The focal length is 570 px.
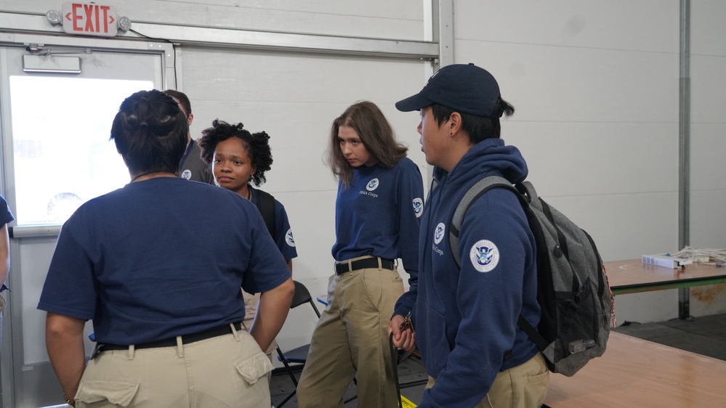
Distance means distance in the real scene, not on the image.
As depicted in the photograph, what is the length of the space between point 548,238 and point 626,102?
4.17m

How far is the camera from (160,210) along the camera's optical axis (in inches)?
47.6

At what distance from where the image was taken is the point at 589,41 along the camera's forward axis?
15.3 ft

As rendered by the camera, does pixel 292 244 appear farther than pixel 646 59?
No

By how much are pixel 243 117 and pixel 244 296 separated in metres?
1.71

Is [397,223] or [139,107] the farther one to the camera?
[397,223]

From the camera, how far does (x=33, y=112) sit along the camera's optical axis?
10.7 feet

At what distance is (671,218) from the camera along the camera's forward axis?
502 centimetres

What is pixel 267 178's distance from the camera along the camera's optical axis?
12.2 feet

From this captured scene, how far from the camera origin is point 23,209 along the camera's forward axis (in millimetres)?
3281

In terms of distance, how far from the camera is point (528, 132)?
4.48 metres

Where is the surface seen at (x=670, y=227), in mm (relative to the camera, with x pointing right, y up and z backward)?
(2724, -209, -5020)

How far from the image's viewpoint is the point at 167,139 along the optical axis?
1.27m

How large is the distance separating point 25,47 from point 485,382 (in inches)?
128

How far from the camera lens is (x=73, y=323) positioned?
1209 millimetres

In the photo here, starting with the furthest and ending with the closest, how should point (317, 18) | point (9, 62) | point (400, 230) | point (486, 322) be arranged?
1. point (317, 18)
2. point (9, 62)
3. point (400, 230)
4. point (486, 322)

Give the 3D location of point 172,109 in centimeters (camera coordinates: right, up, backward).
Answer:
(-43, 22, -129)

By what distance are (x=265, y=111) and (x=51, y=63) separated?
1259mm

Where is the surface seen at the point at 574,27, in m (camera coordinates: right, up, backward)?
(1.72, 1.44, -4.62)

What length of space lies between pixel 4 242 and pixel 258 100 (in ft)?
5.83

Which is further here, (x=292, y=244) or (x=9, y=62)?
(x=9, y=62)

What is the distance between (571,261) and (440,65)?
3114 millimetres

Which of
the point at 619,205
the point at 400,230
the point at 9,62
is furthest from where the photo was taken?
the point at 619,205
